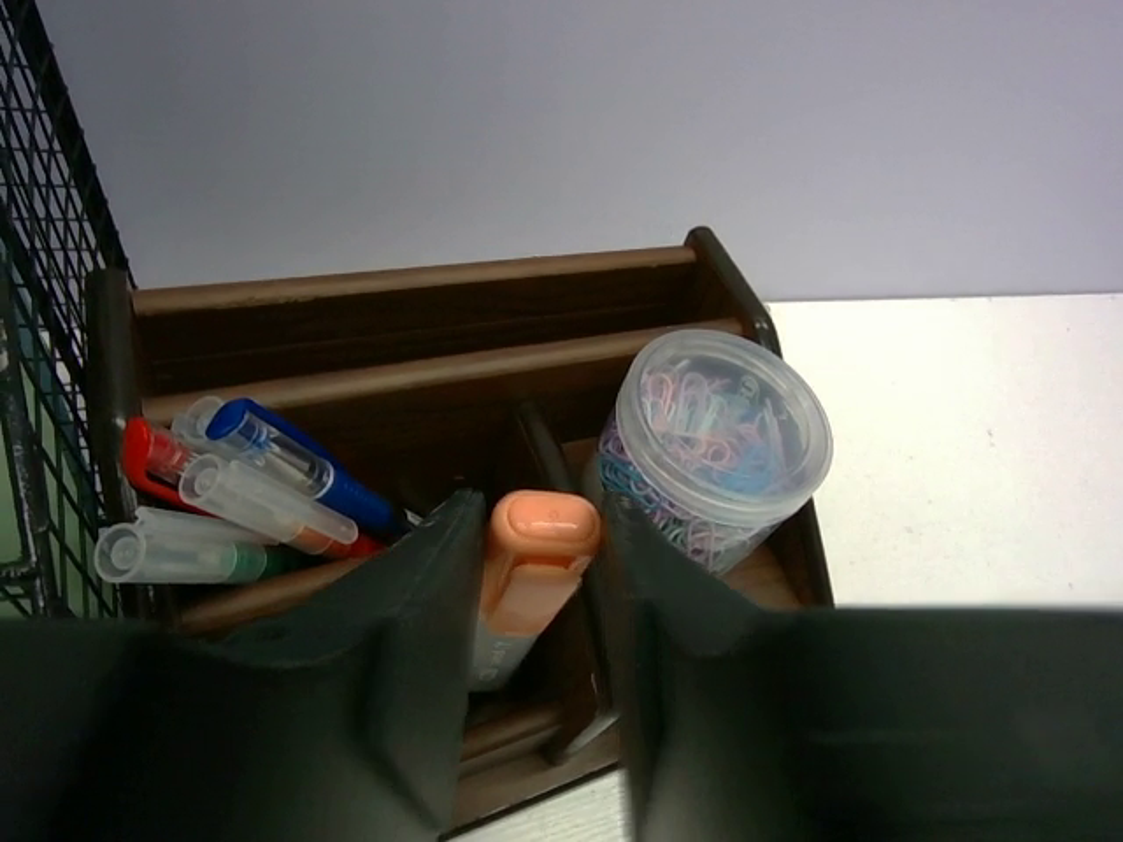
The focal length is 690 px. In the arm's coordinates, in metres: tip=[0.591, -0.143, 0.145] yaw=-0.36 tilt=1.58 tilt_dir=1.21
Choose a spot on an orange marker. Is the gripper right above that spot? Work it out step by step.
Orange marker: at (544, 527)
Where the gripper would land: (464, 708)
Offset right in the picture ~ 0.000 m
Offset up in the picture ~ -0.013 m (as if seen from straight overhead; perspective puts the point's pixel above the landing spot)
Picture right, in the arm's axes = (cos(yaw), sin(yaw)) = (cos(-0.36), sin(-0.36)) = (0.936, -0.352)
Picture up, in the arm's axes = (-sin(yaw), cos(yaw)) = (0.352, 0.936)
Move = offset right * picture right + offset up * picture up = 0.000 * (0.936, -0.352) + (-0.013) * (0.352, 0.936) = (-0.005, -0.012) m
New position = tip + move = (0.591, -0.143) + (-0.005, -0.012) = (0.586, -0.155) m
Length of the move = sqrt((-0.005)**2 + (-0.012)**2) = 0.013 m
Lined up (within 0.02 m)? 0.013 < 0.02, so yes
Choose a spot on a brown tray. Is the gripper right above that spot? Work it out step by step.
Brown tray: at (404, 290)
Where the gripper would land: (464, 708)
Offset right in the picture ~ -0.039 m
Offset up in the picture ~ 0.072 m
Picture right, in the arm's axes = (cos(yaw), sin(yaw)) = (cos(-0.36), sin(-0.36)) = (0.936, -0.352)
Picture up, in the arm's axes = (-sin(yaw), cos(yaw)) = (0.352, 0.936)
Move = offset right * picture right + offset up * picture up = -0.039 * (0.936, -0.352) + 0.072 * (0.352, 0.936) = (-0.011, 0.081) m
New position = tip + move = (0.591, -0.143) + (-0.011, 0.081) = (0.580, -0.062) m
Length of the move = sqrt((-0.011)**2 + 0.081**2) = 0.082 m
Lined up (within 0.02 m)? 0.082 >= 0.02, so no
